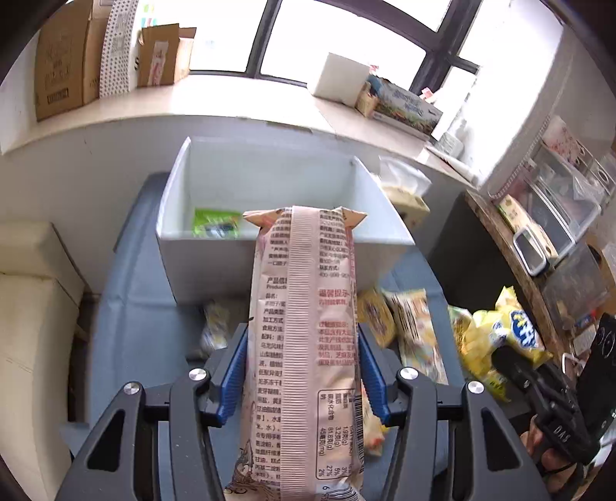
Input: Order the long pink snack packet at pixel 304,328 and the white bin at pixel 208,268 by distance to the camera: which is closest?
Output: I'd say the long pink snack packet.
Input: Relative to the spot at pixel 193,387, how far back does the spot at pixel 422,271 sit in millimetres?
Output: Roughly 374mm.
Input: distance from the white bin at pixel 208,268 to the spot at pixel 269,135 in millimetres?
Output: About 312mm, straight-line.
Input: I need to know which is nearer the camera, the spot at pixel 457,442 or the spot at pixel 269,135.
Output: That would be the spot at pixel 457,442.
